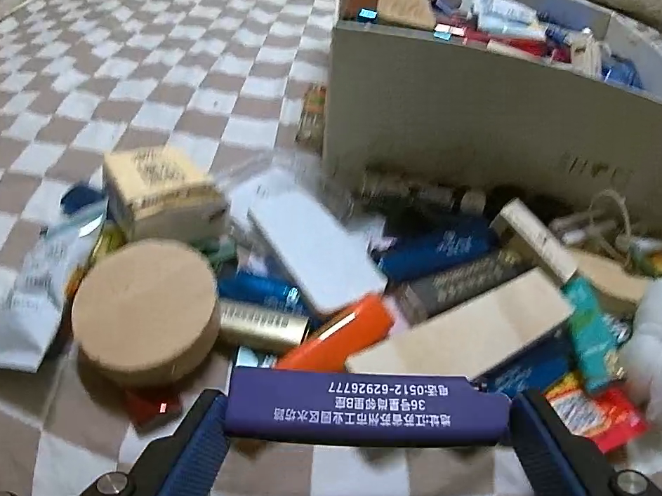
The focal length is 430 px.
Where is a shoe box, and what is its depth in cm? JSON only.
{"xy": [512, 124], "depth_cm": 22.9}
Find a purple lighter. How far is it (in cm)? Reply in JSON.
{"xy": [368, 413], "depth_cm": 10.8}
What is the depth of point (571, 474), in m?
0.07
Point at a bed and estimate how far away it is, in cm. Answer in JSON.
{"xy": [21, 110], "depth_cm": 26.2}
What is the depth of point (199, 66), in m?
0.35
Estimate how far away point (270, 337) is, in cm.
17.9
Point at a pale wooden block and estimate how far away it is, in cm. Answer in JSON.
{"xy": [463, 334], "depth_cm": 18.4}
